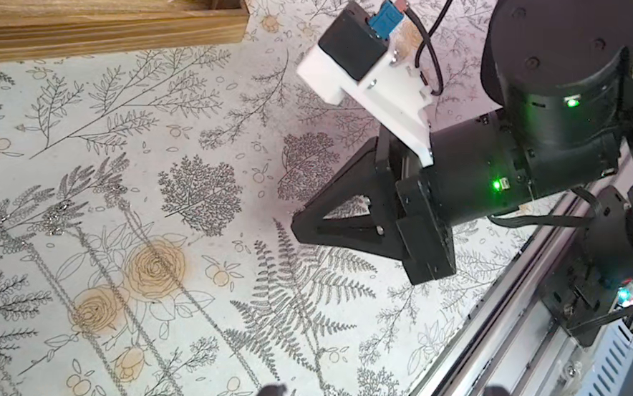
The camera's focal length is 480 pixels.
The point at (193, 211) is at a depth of thirty-eight centimetres.
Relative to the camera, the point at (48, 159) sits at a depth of thirty-seven centimetres.
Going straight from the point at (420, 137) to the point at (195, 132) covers twenty-one centimetres.
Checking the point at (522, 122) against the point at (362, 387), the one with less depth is the point at (522, 122).
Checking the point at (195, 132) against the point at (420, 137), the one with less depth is the point at (420, 137).
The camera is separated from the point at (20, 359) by thirty-two centimetres.
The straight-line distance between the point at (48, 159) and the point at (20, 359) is twelve centimetres.
